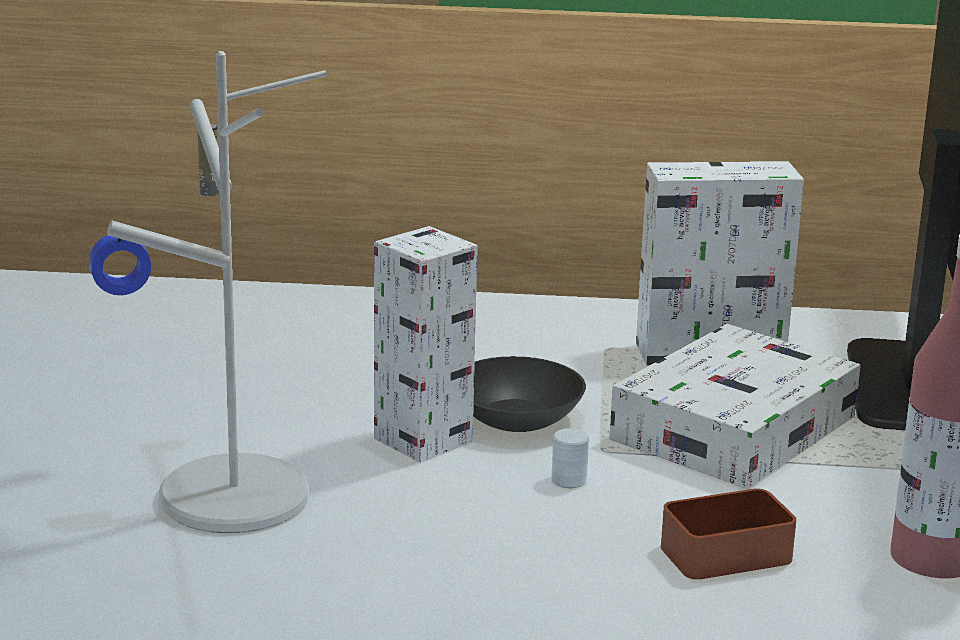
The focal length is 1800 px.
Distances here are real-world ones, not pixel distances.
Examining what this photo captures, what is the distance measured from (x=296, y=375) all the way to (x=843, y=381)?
1.883 feet

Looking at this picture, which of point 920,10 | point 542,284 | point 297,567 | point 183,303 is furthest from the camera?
point 920,10

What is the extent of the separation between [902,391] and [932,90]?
1.268 feet

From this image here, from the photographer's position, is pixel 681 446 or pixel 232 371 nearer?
pixel 232 371

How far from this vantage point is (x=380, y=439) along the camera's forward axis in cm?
177.9

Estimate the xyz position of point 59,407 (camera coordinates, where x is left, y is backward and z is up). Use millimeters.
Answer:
(430, -1837, -89)

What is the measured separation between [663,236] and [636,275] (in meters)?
0.39

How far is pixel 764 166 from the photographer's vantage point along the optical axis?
6.356 feet

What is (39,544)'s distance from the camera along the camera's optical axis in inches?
62.18

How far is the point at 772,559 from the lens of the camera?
1.57 metres

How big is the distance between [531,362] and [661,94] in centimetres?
48.9

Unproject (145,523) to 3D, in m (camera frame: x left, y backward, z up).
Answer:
(0.301, -1.619, -0.183)

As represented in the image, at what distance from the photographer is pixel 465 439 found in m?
1.78

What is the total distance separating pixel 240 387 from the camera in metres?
1.89

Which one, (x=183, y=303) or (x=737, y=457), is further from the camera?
(x=183, y=303)

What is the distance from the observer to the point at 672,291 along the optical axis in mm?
1935

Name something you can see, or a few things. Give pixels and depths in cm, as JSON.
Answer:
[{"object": "cylinder", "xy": [570, 458], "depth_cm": 168.7}]

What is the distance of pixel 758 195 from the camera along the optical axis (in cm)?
190.3
